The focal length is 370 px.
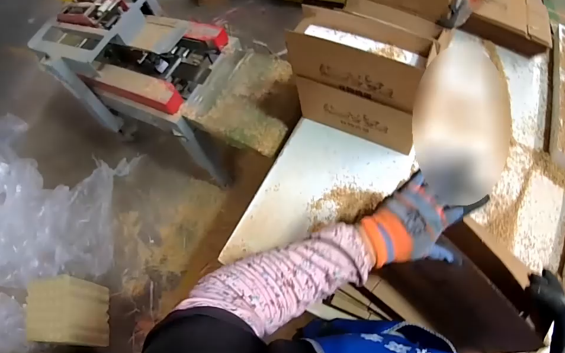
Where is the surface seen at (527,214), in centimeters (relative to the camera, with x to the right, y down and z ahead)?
(61.6, 8.1, 75.3)

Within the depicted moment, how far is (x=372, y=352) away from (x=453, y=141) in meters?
0.73

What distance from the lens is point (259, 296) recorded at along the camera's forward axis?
39.5 cm

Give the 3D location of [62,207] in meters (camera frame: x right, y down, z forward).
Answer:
(-1.174, 0.151, 1.689)

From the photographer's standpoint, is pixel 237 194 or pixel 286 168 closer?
pixel 286 168

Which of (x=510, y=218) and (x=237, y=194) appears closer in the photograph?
(x=510, y=218)

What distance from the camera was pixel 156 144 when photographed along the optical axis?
187.5 centimetres

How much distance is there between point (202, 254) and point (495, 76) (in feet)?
4.38

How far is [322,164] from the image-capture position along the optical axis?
89.3 cm

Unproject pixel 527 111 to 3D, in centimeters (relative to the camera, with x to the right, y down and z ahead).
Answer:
(71.4, -20.0, 86.9)

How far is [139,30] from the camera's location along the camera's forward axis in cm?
106.6

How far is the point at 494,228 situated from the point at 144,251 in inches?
56.71

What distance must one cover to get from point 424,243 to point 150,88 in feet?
3.25

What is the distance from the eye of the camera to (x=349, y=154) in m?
0.89

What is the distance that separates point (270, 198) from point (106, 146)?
4.586 feet

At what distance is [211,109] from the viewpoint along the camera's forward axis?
1.11 meters

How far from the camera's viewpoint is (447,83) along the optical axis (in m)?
0.95

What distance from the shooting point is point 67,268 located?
1.55m

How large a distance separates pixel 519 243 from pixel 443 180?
0.842 ft

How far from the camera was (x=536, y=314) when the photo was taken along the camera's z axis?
39.8 cm
